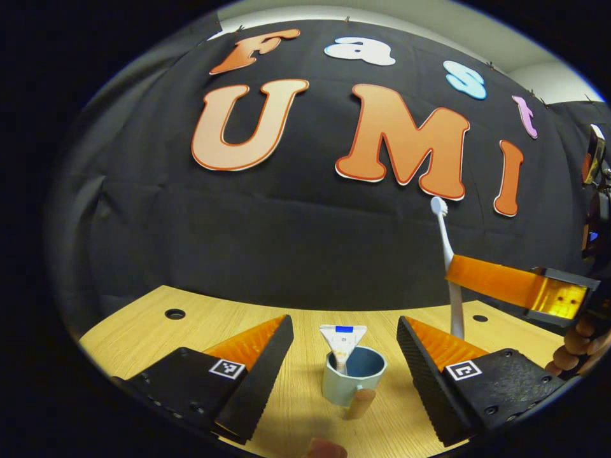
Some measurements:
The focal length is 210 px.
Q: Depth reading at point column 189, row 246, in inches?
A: 20.2
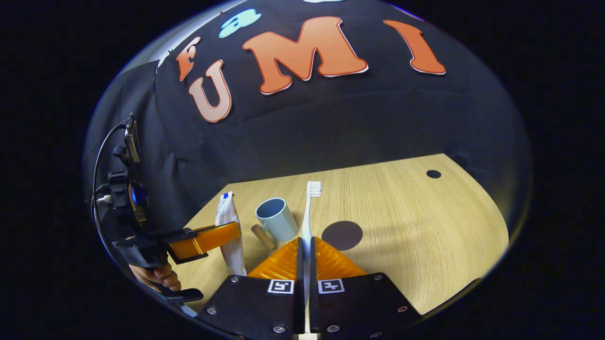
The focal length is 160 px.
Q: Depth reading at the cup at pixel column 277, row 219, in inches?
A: 11.3
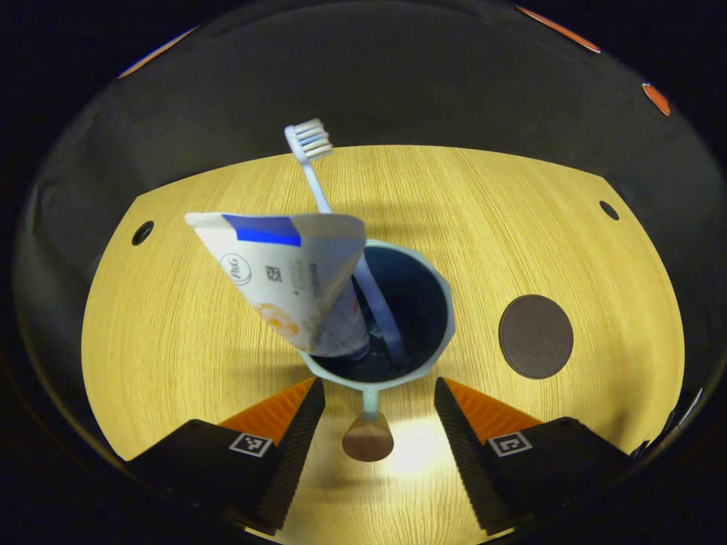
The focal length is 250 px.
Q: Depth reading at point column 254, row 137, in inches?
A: 11.9
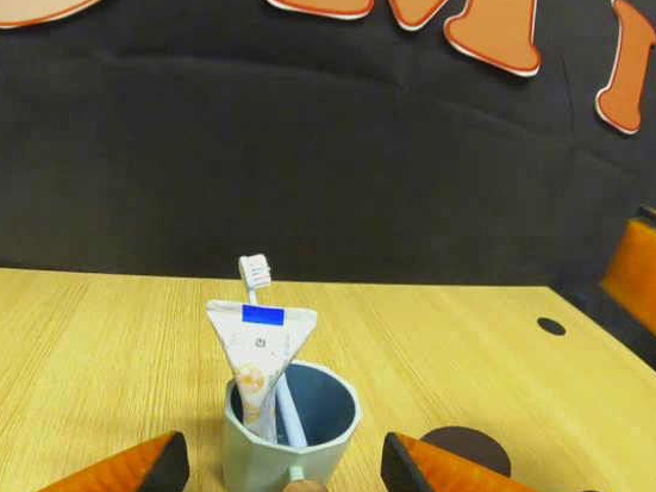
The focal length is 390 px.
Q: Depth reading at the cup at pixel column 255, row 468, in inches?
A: 6.7
